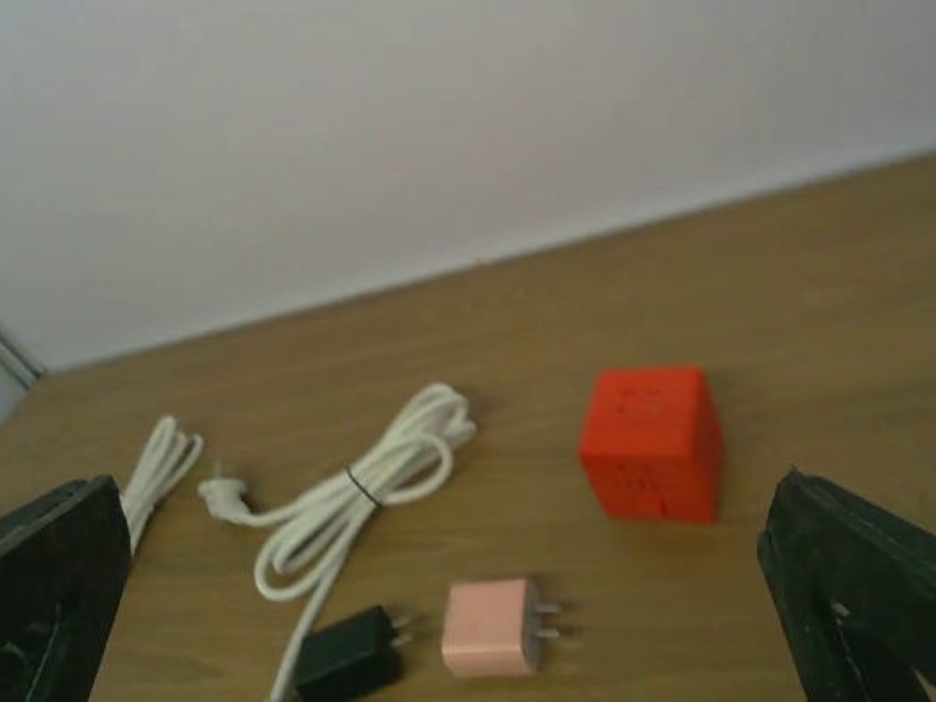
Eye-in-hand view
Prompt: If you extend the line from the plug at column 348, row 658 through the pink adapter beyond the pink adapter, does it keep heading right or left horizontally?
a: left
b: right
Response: b

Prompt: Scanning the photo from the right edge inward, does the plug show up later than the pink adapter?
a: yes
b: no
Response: a

